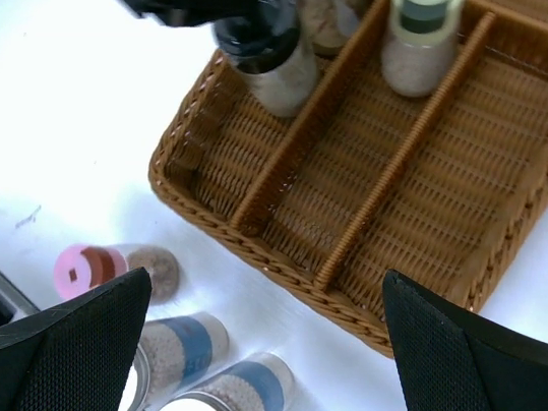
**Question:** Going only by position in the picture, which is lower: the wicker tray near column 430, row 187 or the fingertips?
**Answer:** the fingertips

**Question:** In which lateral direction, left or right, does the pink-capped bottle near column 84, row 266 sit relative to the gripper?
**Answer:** left

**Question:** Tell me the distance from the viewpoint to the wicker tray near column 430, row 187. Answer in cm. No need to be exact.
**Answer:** 35 cm

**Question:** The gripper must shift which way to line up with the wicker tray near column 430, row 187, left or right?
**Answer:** right

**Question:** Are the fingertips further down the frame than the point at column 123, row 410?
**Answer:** no

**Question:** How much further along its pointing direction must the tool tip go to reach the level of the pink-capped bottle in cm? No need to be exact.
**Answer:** 9 cm

